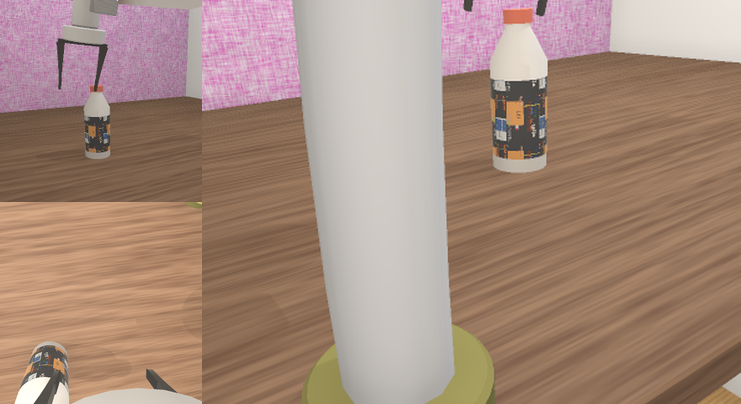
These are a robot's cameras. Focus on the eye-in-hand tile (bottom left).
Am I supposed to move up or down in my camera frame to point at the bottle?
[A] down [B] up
[A] down
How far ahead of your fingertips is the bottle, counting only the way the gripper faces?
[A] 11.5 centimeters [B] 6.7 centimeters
[B] 6.7 centimeters
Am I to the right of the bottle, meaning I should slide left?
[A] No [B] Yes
[B] Yes
